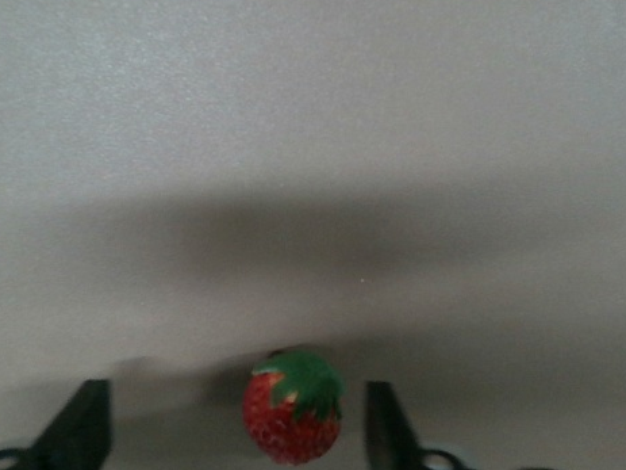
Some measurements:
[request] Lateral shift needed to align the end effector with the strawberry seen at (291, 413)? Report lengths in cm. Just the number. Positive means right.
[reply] 1.6
